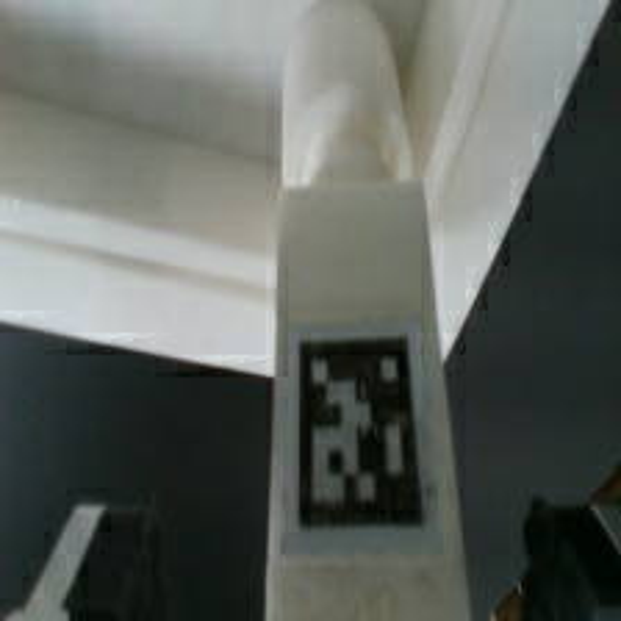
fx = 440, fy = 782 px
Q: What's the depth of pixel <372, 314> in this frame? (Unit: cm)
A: 8.4 cm
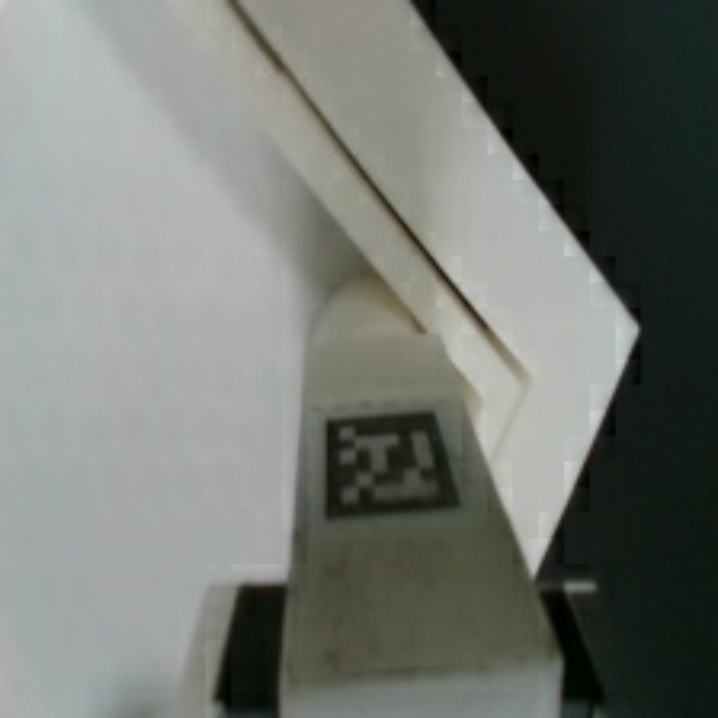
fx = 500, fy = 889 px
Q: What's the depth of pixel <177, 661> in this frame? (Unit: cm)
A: 15.2 cm
